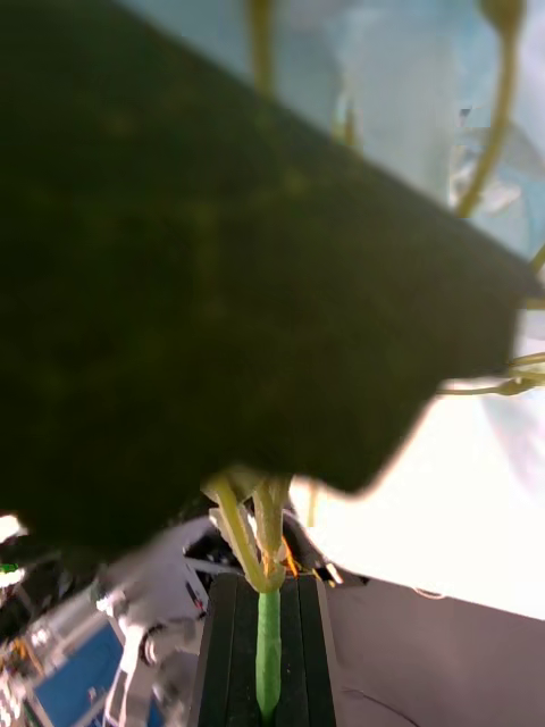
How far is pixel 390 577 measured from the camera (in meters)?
0.399

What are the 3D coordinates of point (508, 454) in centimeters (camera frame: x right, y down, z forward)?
(15.2, 5.8, 28.2)

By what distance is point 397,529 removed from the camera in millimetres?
370

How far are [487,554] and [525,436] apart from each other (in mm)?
108

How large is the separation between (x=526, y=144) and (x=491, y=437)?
0.560 ft

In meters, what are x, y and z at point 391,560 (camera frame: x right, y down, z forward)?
(0.106, 0.173, 0.389)

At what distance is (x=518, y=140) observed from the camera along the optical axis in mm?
216

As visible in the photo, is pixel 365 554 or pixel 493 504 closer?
pixel 493 504

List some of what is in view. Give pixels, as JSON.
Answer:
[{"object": "big dark leaf", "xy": [204, 295]}, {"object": "green flower stalk", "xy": [268, 646]}]

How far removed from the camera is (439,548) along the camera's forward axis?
34.8cm

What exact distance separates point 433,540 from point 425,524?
0.015 m

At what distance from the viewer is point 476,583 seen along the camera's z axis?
0.340m

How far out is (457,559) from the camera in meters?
0.343

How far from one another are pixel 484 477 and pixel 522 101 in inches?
8.78

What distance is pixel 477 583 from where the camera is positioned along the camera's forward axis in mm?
339

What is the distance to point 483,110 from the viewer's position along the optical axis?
0.729 feet
